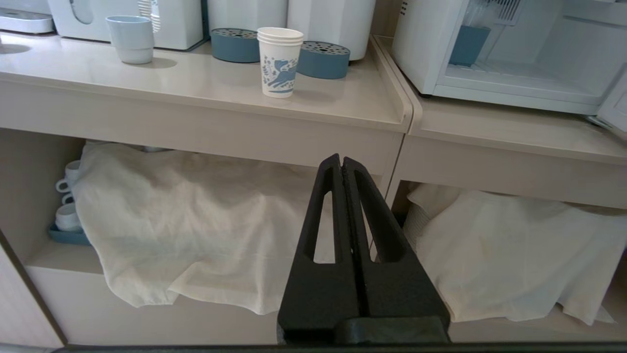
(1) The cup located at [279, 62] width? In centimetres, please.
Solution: 6.0 cm
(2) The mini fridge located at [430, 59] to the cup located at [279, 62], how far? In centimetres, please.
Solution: 28.0 cm
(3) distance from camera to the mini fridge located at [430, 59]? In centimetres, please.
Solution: 58.5 cm
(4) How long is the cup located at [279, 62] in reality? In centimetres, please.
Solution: 11.4 cm
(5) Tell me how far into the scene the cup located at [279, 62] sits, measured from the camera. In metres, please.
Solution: 0.504 m
